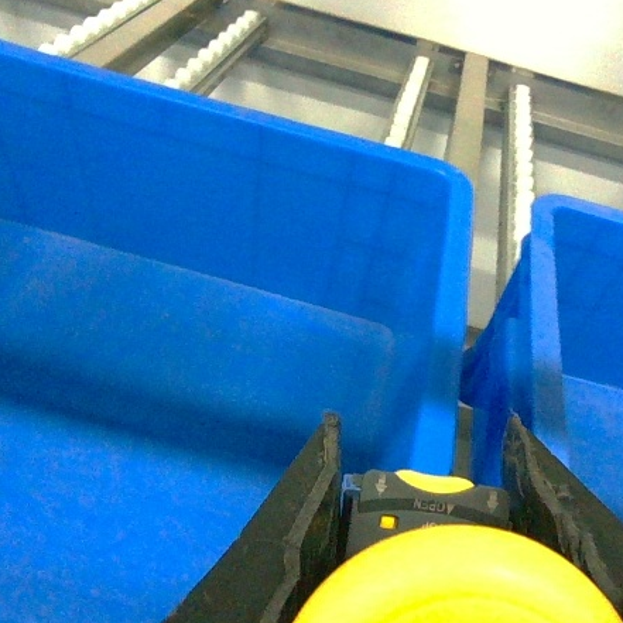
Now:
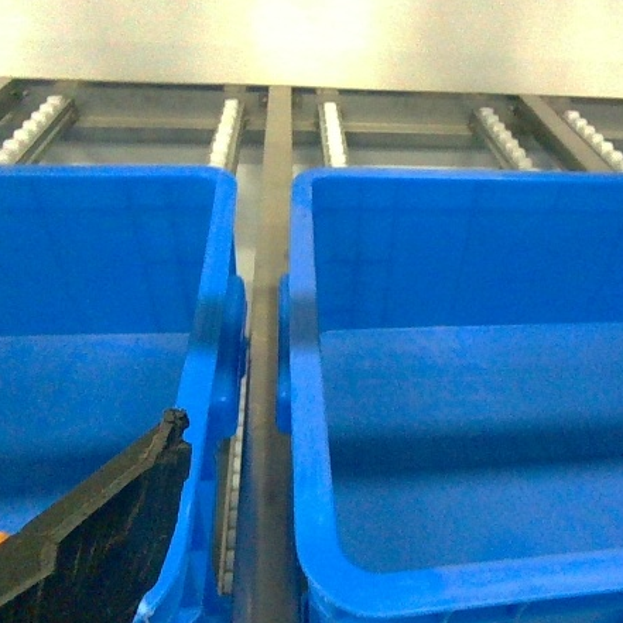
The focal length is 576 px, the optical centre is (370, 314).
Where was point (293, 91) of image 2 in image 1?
[489, 64]
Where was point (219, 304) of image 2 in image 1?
[453, 344]
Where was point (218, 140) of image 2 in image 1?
[404, 99]
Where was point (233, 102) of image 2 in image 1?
[425, 60]
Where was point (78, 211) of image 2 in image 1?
[296, 172]
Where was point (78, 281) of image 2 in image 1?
[267, 237]
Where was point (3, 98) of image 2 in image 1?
[203, 1]
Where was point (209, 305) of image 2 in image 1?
[442, 342]
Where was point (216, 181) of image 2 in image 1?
[453, 184]
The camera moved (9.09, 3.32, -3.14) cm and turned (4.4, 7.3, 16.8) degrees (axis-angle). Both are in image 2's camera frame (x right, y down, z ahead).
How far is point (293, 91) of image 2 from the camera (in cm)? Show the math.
Match in image 1: (489, 64)
Lens distortion: small
With the camera's turn undone = (489, 64) rotated by (-4.4, -7.3, -16.8) degrees = (345, 105)
Disparity in x = 345 - 293 = 52 px
Pixels from centre = 345 - 370 = -25 px
Depth = (focal length * move right - pixels from centre * move ahead) / disparity = (576 * 9.09 - (-25) * (-3.14)) / 52 = (5235.84 - 78.5) / 52 = 5157.34 / 52 = 99.2 cm
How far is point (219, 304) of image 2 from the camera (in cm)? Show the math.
Match in image 1: (453, 344)
Lens distortion: small
With the camera's turn undone = (453, 344) rotated by (-4.4, -7.3, -16.8) degrees = (392, 373)
Disparity in x = 392 - 219 = 173 px
Pixels from centre = 392 - 370 = 22 px
Depth = (focal length * move right - pixels from centre * move ahead) / disparity = (576 * 9.09 - 22 * (-3.14)) / 173 = (5235.84 - (-69.08)) / 173 = 5304.92 / 173 = 30.7 cm
